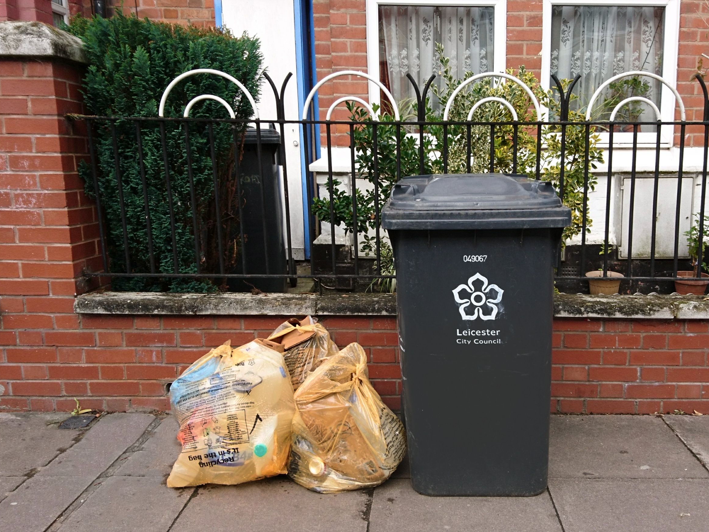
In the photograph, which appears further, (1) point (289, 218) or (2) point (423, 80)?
(2) point (423, 80)

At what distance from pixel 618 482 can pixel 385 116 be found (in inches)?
86.7

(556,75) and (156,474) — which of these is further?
(556,75)

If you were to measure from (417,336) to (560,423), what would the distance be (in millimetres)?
1219

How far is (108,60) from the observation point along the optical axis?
124 inches

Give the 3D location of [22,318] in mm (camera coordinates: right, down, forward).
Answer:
(-1779, 283, 3300)

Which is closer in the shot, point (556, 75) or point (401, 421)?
point (401, 421)

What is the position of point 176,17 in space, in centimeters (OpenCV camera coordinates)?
(-157, -220, 547)

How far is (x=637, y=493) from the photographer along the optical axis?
8.46ft

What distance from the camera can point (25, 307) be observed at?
3.29 m

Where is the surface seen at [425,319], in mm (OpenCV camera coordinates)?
(281, 211, 2442)

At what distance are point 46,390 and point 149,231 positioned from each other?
104 centimetres

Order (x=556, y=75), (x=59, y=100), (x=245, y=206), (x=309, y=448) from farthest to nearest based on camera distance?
(x=556, y=75)
(x=245, y=206)
(x=59, y=100)
(x=309, y=448)

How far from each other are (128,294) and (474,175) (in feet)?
6.49

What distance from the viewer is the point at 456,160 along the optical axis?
11.8ft

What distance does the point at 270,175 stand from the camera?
155 inches

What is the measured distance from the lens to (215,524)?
242cm

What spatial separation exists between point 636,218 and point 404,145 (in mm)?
2412

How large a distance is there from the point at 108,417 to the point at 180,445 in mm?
572

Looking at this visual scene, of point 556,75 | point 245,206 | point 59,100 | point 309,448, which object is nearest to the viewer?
point 309,448

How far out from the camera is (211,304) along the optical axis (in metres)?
3.25

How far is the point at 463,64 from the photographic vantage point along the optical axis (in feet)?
17.4

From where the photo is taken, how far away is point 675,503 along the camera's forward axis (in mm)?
2504
